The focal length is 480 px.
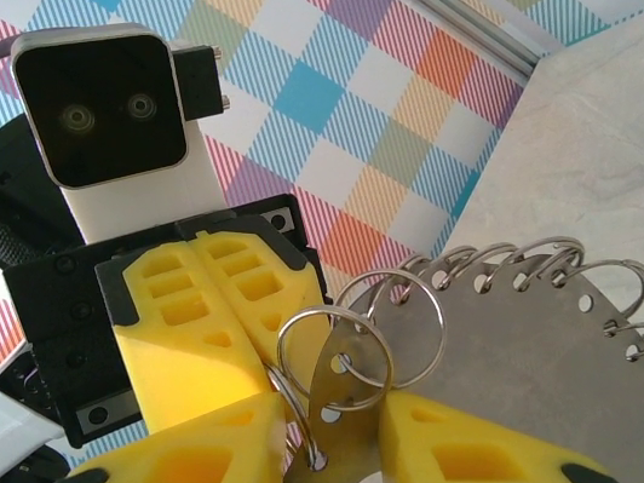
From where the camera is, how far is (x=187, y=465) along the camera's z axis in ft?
0.236

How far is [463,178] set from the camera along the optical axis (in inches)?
32.35

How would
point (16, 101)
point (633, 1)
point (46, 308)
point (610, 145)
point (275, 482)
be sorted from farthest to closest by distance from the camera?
point (16, 101) → point (633, 1) → point (610, 145) → point (46, 308) → point (275, 482)

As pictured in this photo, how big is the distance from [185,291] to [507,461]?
0.080 m

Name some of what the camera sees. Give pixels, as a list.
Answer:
- keyring (407, 327)

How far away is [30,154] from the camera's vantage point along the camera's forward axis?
0.202 m

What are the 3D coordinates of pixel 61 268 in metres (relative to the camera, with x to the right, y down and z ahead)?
(-0.079, 0.008, 0.144)

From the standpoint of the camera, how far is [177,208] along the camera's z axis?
166 mm

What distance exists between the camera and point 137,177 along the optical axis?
154 millimetres

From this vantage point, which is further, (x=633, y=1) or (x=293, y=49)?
(x=293, y=49)

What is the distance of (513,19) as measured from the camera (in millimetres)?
743

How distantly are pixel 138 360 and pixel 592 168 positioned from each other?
554mm

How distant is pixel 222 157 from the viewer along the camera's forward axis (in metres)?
0.729

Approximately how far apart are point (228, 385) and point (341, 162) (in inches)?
27.37

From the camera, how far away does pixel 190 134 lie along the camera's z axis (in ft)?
0.520

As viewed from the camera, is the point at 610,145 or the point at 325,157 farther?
the point at 325,157

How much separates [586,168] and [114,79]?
53.8 centimetres

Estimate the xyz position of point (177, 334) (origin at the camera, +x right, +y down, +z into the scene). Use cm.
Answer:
(-3.1, 2.0, 10.3)
